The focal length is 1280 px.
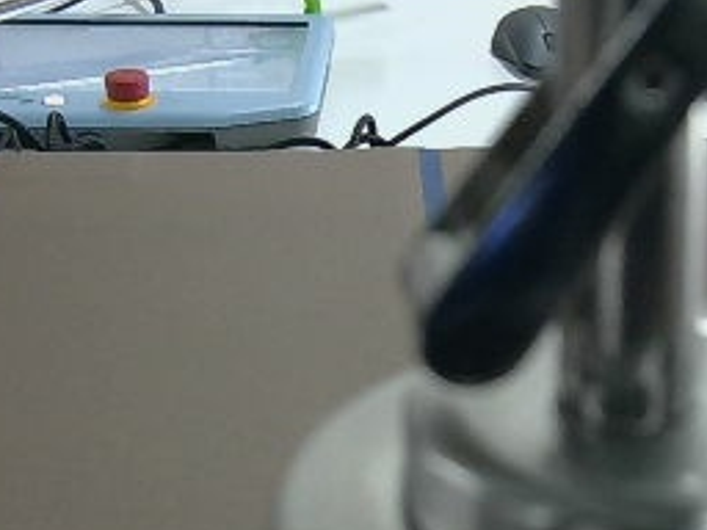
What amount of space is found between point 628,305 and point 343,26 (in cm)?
102.5

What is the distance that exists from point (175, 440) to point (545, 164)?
27.8 centimetres

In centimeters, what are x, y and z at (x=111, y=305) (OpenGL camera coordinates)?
(-9.0, -1.5, -49.1)

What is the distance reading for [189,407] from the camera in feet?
1.399

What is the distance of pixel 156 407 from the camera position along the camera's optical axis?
0.427 m

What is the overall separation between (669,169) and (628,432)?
35 millimetres

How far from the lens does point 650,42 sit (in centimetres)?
14.8

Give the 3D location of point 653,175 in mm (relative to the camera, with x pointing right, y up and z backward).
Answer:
(36, 11, -152)

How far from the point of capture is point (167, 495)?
0.385 metres

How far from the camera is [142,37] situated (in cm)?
102.9

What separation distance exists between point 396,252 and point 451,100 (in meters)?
0.480

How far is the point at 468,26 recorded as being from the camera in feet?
3.801

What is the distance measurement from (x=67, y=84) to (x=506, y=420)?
807 mm

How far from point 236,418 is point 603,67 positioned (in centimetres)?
28.9

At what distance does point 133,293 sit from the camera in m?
0.498

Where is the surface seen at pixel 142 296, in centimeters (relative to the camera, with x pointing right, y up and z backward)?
(-7.9, -1.2, -49.5)

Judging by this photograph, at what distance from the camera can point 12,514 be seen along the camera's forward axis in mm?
380

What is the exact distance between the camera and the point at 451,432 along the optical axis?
168 millimetres

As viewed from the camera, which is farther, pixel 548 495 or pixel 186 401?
pixel 186 401
